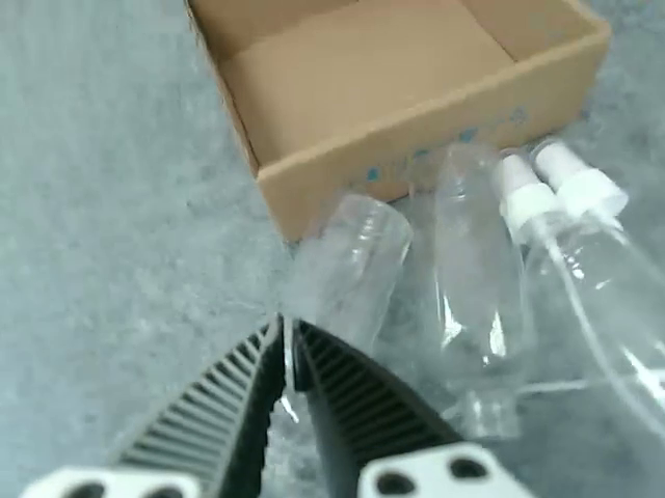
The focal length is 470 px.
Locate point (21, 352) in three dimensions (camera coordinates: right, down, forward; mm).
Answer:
(-158, 52, 240)

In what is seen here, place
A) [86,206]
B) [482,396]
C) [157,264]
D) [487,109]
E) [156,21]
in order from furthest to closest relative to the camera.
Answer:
[156,21] > [86,206] > [157,264] > [487,109] > [482,396]

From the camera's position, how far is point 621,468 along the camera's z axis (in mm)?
166

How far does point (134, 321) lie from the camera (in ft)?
0.769

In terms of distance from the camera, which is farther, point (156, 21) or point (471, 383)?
point (156, 21)

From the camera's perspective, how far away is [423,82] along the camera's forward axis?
265 mm

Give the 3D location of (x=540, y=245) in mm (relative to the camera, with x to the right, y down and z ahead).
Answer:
(88, -2, 197)

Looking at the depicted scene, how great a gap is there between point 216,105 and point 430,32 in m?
0.137

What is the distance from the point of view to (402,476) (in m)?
0.073

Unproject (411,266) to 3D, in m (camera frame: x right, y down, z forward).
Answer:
(0.037, 0.007, 0.218)

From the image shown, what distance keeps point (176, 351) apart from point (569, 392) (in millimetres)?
170

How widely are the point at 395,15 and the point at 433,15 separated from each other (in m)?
0.024

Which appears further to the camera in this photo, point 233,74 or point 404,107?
point 233,74

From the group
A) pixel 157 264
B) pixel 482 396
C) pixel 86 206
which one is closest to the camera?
pixel 482 396

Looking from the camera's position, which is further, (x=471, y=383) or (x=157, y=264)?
(x=157, y=264)

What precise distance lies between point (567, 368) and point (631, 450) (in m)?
0.034

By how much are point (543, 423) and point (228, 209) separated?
0.587 feet

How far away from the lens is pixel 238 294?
0.752 feet

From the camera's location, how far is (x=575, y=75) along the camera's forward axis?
0.197 meters

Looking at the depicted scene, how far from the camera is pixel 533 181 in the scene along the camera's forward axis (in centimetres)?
20.9

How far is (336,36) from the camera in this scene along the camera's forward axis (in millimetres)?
295

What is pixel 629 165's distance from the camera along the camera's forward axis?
220mm

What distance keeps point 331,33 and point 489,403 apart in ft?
0.776
